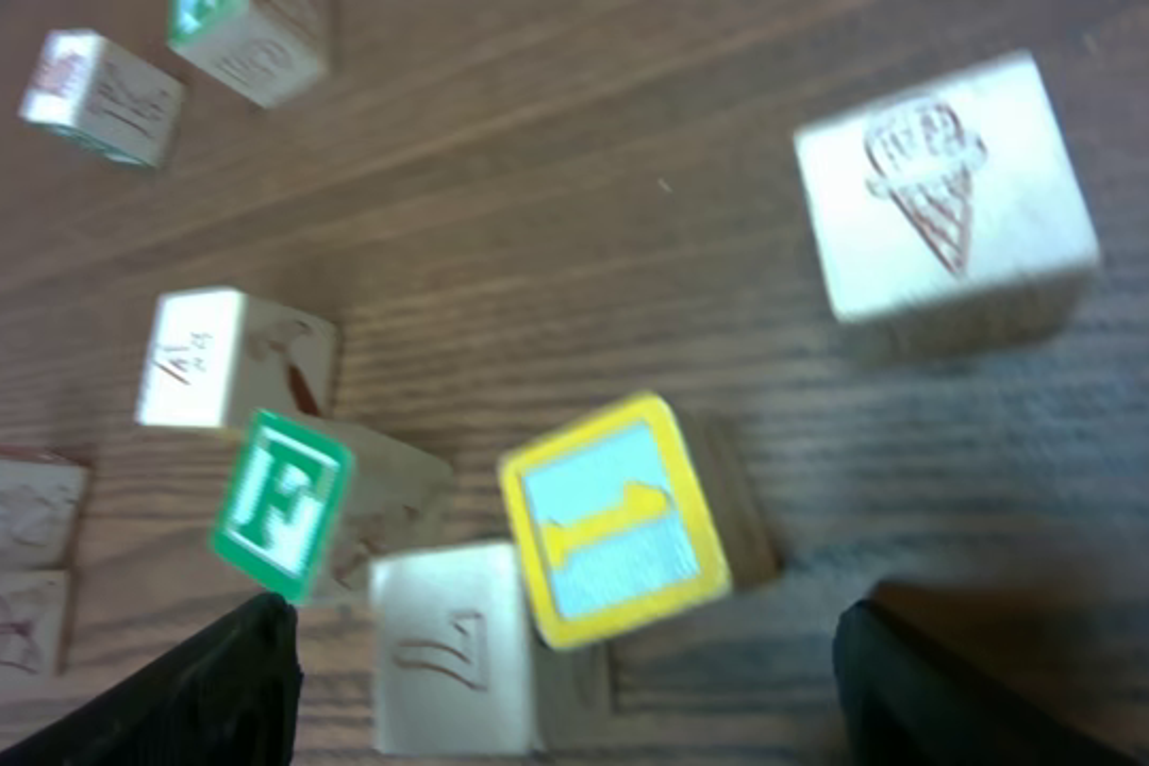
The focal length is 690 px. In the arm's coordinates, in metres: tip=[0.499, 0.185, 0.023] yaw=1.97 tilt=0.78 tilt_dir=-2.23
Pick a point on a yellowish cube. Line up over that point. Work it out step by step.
Yellowish cube: at (639, 530)
Where the gripper would land: (587, 631)
Gap right in the picture ≈ 0.008 m
Gap up in the picture ≈ 0.013 m
Picture right, in the arm's axes = (cos(yaw), sin(yaw)) = (cos(1.97), sin(1.97)) = (-0.389, 0.921)
Picture up, in the arm's axes = (-sin(yaw), cos(yaw)) = (-0.921, -0.389)
Move = gap right * picture right + gap up * picture up = 0.008 * (-0.389, 0.921) + 0.013 * (-0.921, -0.389) = (-0.015, 0.002) m
Goal = tip + move = (0.499, 0.185) + (-0.015, 0.002) = (0.484, 0.187) m
Length of the move = sqrt((-0.015)^2 + 0.002^2) = 0.015 m
Already lined up (within 0.02 m)? 0.015 < 0.02, so yes
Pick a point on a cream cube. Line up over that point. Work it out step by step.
Cream cube: at (105, 98)
Where the gripper would land: (587, 631)
Gap right in the picture ≈ -0.177 m
Gap up in the picture ≈ 0.147 m
Picture right, in the arm's axes = (cos(yaw), sin(yaw)) = (cos(1.97), sin(1.97)) = (-0.389, 0.921)
Picture up, in the arm's axes = (-sin(yaw), cos(yaw)) = (-0.921, -0.389)
Move = gap right * picture right + gap up * picture up = -0.177 * (-0.389, 0.921) + 0.147 * (-0.921, -0.389) = (-0.067, -0.220) m
Goal = tip + move = (0.499, 0.185) + (-0.067, -0.220) = (0.432, -0.035) m
Length of the move = sqrt((-0.067)^2 + (-0.220)^2) = 0.230 m
Already lined up (within 0.02 m)? 0.230 >= 0.02, so no
